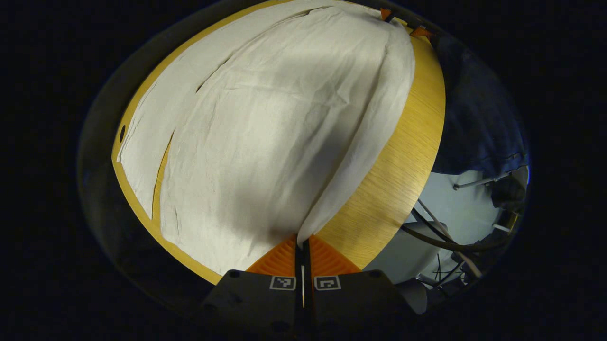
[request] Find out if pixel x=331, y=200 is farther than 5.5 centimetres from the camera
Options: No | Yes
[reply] Yes
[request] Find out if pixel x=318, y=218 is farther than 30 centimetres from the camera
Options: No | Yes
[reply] No
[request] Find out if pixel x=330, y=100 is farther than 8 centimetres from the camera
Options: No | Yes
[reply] Yes
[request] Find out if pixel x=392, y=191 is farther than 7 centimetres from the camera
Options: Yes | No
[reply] Yes
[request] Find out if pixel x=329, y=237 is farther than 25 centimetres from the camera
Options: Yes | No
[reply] No
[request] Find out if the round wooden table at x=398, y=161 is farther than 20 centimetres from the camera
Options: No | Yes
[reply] No
